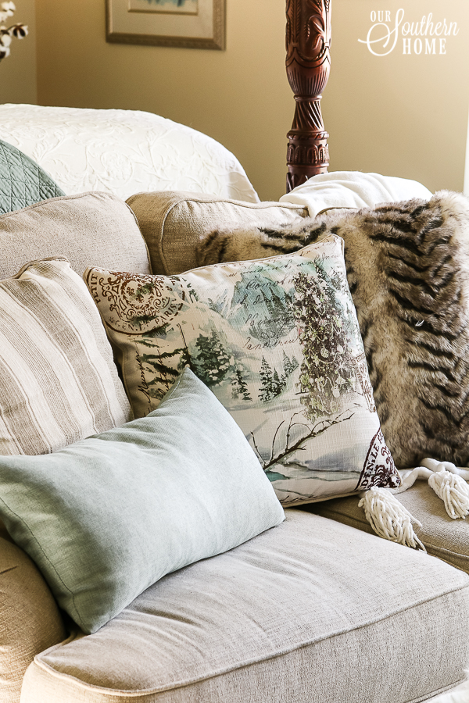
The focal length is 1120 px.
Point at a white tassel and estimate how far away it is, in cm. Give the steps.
Pixel: (390, 518)
Endpoints: (365, 492), (424, 551)
Size in the image = sqrt((424 - 365)^2 + (551 - 492)^2) = 83 px
Physical size ≈ 12.4 cm
Depth = focal length * physical size / size in the image = 1120 * 12.4 / 83 = 167.3 cm
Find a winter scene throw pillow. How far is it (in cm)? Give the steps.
Pixel: (259, 361)
Endpoints: (91, 267), (398, 476)
Size in the image = sqrt((398 - 91)^2 + (476 - 267)^2) = 371 px
Physical size ≈ 57.0 cm
Depth = focal length * physical size / size in the image = 1120 * 57.0 / 371 = 172.1 cm
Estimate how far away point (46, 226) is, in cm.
178.4
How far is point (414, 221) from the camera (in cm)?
188.7
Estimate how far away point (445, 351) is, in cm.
185.3
